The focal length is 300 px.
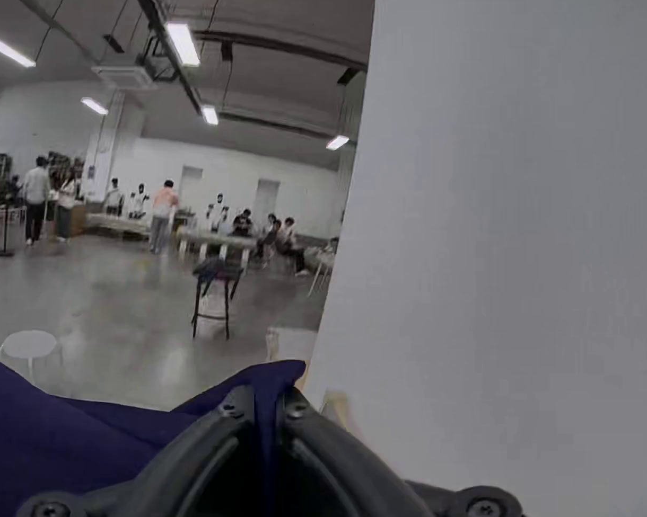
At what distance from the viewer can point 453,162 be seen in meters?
0.562

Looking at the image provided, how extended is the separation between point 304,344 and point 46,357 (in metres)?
2.437

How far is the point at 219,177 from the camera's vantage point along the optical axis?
21.461 feet

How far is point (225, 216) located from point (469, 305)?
21.912 feet

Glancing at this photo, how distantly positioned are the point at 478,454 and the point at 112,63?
591.5 cm

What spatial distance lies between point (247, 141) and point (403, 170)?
678.9 cm

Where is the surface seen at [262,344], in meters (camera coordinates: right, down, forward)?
(-0.608, 0.885, 2.978)

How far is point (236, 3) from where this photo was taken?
12.987 feet

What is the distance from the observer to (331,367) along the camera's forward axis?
0.991 m

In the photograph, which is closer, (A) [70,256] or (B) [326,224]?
(A) [70,256]

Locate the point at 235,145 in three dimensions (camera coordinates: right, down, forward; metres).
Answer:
(-2.035, -2.720, 6.647)

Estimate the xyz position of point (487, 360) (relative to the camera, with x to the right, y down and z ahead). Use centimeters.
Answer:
(24.8, 14.8, 39.5)

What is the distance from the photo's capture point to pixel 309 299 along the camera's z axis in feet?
16.618

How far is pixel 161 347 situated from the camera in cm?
230.4

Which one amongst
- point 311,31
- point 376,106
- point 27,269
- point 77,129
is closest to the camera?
point 376,106

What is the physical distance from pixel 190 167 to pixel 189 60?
3.127 m

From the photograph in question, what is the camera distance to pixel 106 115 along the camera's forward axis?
5578 millimetres

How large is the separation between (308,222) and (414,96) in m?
6.410

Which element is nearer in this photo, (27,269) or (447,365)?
(447,365)

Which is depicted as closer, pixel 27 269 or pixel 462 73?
pixel 462 73

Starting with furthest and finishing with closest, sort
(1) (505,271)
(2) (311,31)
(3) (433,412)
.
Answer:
(2) (311,31), (3) (433,412), (1) (505,271)

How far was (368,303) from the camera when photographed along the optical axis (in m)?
0.833

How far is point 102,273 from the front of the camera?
11.773 ft
